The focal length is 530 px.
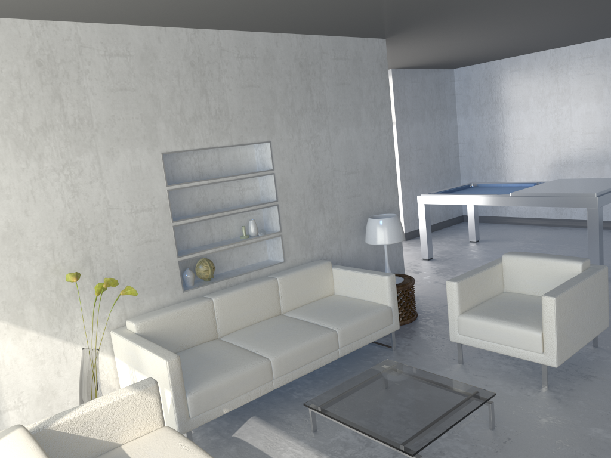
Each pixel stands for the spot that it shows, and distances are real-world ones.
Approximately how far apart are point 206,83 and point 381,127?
189cm

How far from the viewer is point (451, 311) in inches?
144

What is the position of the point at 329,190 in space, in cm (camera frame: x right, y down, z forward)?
(21, -34, 462)

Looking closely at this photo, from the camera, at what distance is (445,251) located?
22.9ft

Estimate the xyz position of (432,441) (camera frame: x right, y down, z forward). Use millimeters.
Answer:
(601, 1009, 2509)

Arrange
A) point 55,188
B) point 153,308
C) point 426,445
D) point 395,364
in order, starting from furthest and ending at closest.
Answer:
point 153,308
point 395,364
point 55,188
point 426,445

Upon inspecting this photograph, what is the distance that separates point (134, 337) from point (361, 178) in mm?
2543

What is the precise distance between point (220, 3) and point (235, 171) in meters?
1.40

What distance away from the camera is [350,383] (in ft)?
10.4

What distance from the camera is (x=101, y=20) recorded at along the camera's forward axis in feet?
10.5

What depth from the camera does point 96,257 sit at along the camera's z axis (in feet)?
11.0

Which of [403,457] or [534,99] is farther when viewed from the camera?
[534,99]

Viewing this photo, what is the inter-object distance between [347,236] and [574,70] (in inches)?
180

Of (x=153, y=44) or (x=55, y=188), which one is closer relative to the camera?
(x=55, y=188)

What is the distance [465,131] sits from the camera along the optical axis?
8549mm

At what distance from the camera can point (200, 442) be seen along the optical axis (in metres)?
3.06

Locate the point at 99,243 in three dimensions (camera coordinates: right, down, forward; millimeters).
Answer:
(-1301, 93, 3349)

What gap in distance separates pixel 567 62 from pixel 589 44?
34 cm

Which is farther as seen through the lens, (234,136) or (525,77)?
(525,77)

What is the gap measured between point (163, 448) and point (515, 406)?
199cm

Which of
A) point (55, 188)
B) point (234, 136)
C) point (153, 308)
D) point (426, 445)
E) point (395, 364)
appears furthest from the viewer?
point (234, 136)

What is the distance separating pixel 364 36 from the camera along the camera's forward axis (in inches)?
186

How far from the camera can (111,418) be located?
7.89 ft
